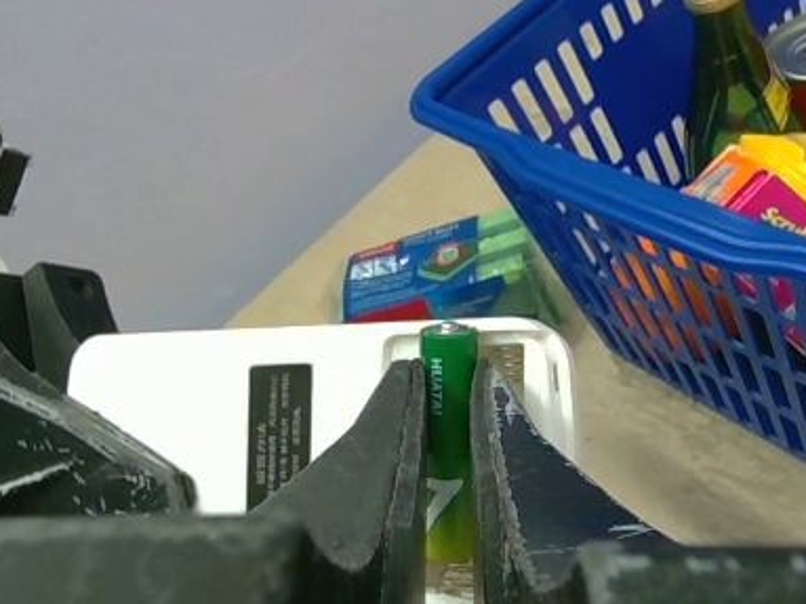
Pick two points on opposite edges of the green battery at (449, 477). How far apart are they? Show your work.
Actual span ≈ 4.1 cm
Endpoints: (449, 323), (449, 562)
Span in the image = 562 - 323 = 239 px
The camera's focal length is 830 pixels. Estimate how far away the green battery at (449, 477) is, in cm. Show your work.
Distance from the camera = focal length · actual span / span in the image = 830 · 4.1 / 239 = 14.2 cm
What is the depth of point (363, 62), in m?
0.719
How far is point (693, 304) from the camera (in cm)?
35.0
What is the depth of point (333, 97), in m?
0.712
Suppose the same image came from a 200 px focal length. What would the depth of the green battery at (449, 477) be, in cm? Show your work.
Distance from the camera = focal length · actual span / span in the image = 200 · 4.1 / 239 = 3.4 cm
